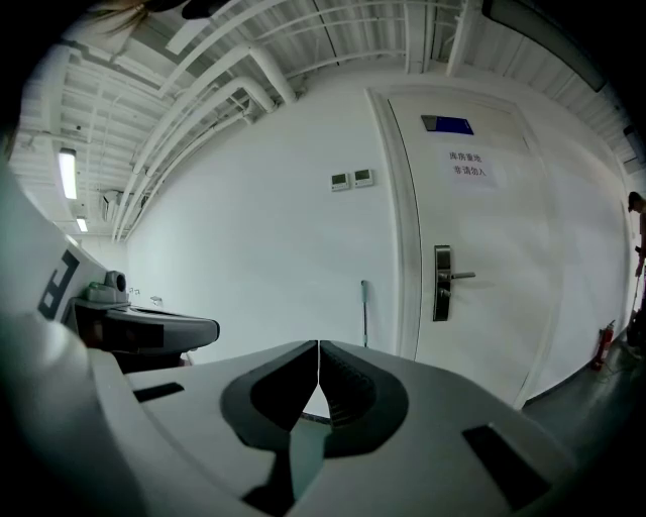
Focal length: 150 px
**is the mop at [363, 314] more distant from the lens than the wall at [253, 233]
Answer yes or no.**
No.

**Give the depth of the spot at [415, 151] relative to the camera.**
Around 59.1 centimeters.

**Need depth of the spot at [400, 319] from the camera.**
Around 62.9 centimeters.

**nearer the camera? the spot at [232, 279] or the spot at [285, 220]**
The spot at [285, 220].

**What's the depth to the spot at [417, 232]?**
Around 60.4 centimeters.

